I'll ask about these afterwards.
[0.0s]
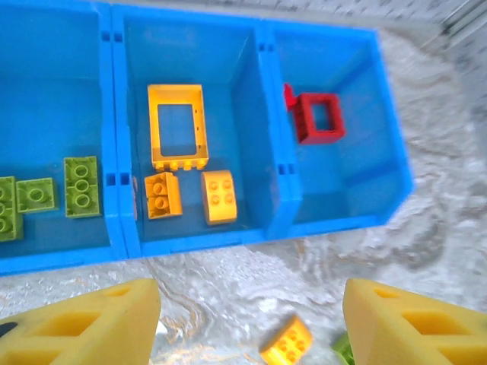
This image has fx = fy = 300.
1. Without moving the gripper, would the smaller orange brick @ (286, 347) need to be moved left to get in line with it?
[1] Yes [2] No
1
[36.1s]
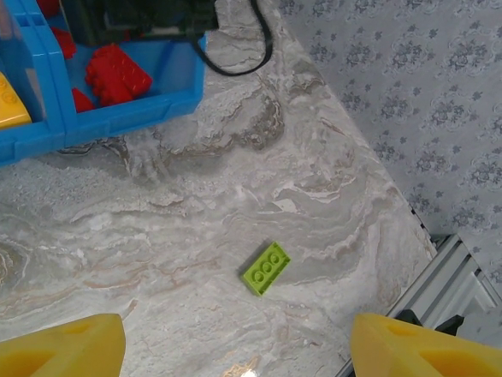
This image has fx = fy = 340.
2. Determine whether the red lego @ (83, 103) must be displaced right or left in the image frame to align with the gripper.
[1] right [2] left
1
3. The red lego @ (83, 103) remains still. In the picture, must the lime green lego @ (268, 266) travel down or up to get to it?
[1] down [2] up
2
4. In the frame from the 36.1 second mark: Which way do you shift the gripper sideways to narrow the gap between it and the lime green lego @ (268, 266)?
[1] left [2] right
2
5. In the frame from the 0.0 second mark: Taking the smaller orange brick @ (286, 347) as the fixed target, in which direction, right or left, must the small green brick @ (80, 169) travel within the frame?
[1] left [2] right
2
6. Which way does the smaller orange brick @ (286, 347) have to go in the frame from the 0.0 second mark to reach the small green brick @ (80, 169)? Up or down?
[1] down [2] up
2
